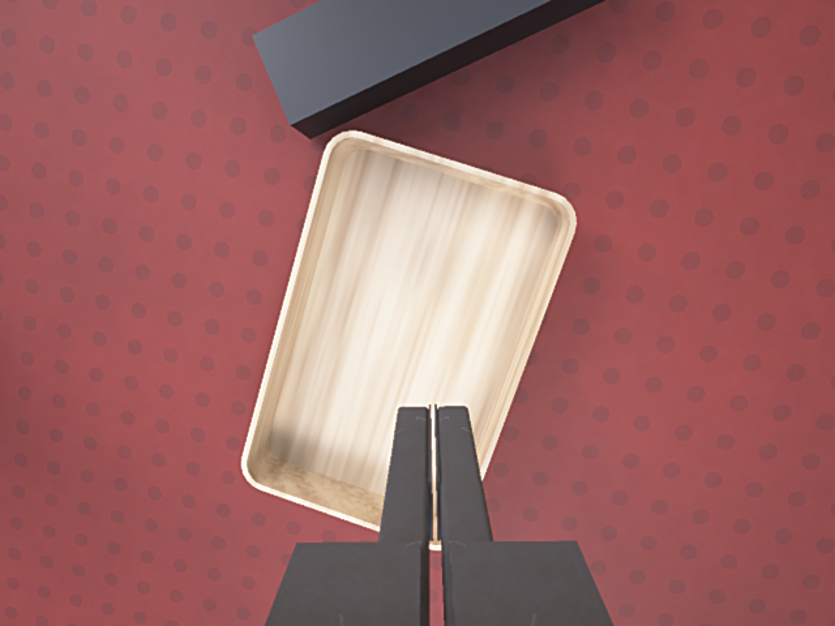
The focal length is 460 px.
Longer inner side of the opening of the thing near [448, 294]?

~4 in

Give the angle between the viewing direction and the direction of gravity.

~10 deg

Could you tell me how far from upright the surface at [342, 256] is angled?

~90 deg

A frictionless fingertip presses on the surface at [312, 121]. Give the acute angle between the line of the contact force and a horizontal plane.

~1 deg

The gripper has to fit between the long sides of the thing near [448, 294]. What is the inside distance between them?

~3 in

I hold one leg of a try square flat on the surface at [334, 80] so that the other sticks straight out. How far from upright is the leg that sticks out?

~0 deg

